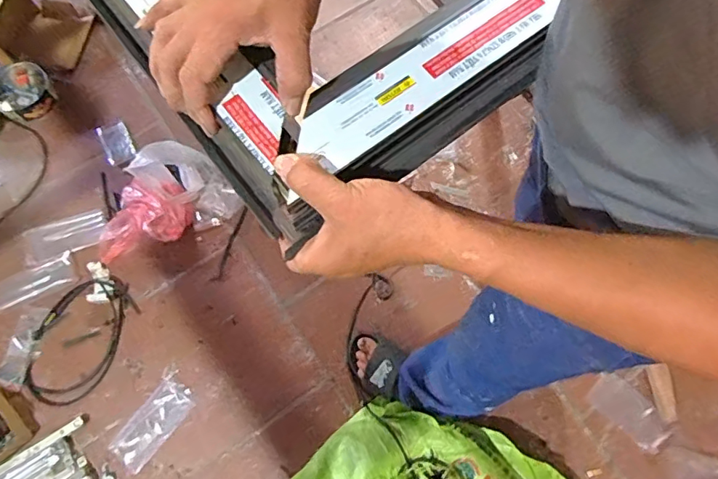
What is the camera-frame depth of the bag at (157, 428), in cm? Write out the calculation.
Edges: (184, 385), (121, 463)
True size across the line of sight ~ 21.9 cm
Size in pixels = sqrt((184 - 121)**2 + (463 - 385)**2) = 100 px
Focal length ~ 520 px
Distance = focal length * true size / size in pixels = 520 * 21.9 / 100 = 113.9 cm
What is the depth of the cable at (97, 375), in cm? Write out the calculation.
Edges: (124, 282), (36, 400)
True size across the line of sight ~ 33.7 cm
Size in pixels = sqrt((124 - 36)**2 + (400 - 282)**2) = 147 px
Distance = focal length * true size / size in pixels = 520 * 33.7 / 147 = 119.2 cm
